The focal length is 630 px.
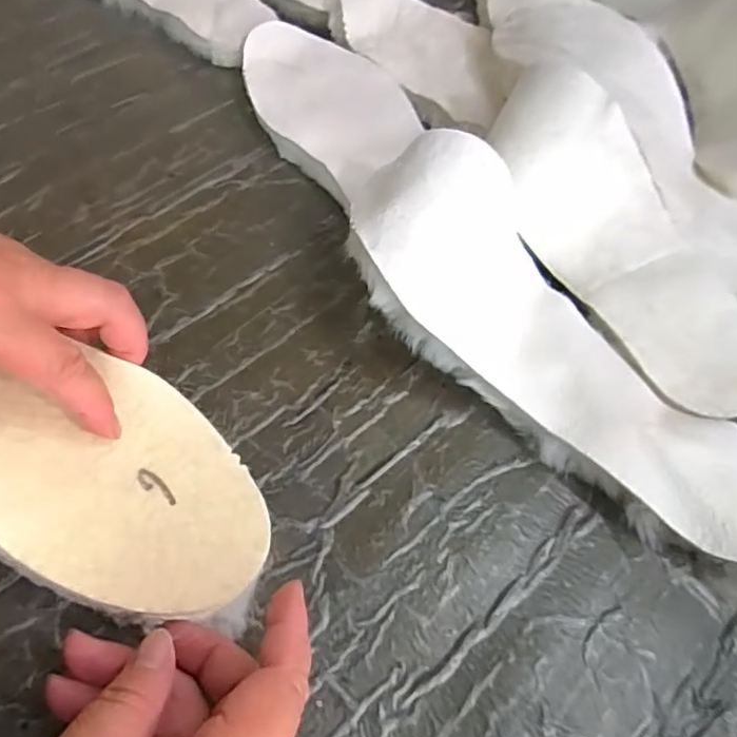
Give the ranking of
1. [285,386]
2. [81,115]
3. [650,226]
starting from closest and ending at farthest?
[285,386]
[650,226]
[81,115]

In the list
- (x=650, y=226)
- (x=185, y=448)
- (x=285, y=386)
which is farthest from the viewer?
(x=650, y=226)

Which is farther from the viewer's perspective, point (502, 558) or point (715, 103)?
point (715, 103)

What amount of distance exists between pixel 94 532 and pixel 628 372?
25.5 cm

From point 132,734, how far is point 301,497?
0.12 m

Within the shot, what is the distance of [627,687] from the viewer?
0.26m

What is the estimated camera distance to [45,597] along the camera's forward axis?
0.25 metres

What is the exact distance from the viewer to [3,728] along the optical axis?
22.1 centimetres

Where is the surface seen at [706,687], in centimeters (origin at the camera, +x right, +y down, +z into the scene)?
(12.9, 12.3, 26.0)

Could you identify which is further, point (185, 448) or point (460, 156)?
point (460, 156)

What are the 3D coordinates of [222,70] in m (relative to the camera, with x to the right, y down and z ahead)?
(-0.108, -0.220, 0.445)

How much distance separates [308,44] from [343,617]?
39.1 centimetres

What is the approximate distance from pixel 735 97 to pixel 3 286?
43.9 centimetres

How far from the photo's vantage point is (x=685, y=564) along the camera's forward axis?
0.28 meters

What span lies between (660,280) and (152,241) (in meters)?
0.28

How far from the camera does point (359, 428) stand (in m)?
0.31

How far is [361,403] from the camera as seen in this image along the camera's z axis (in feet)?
1.03

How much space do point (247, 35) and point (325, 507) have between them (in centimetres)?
35.3

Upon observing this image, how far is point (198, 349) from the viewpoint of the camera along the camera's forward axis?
1.048ft

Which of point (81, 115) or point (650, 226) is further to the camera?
point (81, 115)

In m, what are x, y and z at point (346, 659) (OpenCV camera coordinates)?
(-0.010, 0.114, 0.250)

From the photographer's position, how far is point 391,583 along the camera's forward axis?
10.55 inches

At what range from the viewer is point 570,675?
0.838 feet
